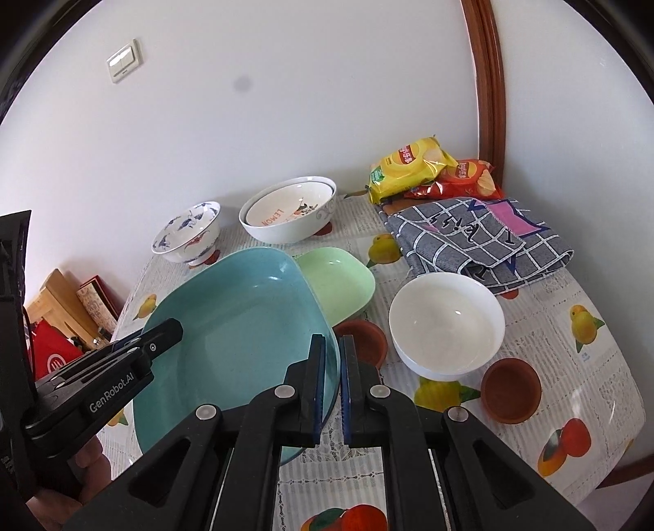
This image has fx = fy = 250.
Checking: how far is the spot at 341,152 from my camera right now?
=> 0.524 metres
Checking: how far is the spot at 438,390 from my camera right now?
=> 0.232 metres
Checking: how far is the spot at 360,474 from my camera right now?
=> 0.188 metres
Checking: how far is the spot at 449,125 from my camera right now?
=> 0.492 metres
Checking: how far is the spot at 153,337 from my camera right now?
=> 0.133 metres
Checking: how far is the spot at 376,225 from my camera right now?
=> 0.455 metres
